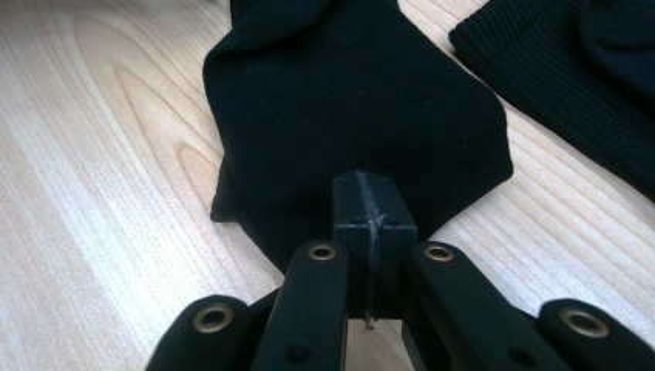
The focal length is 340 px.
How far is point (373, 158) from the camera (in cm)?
10.0
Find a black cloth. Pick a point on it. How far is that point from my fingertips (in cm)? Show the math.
Where the fingertips would meet: at (353, 204), depth: about 11.2 cm
Black cloth: at (340, 96), depth: about 11.3 cm
Forward = object depth - fingertip depth = 11.3 - 11.2 = 0.1 cm
Right of the fingertips: about -0.4 cm
Down from the fingertips: about -3.6 cm
Distance = sqrt(forward^2 + right^2 + down^2) = sqrt(0.1^2 + (-0.4)^2 + (-3.6)^2) = 3.6 cm
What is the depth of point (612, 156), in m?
0.120
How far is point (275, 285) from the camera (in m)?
0.100
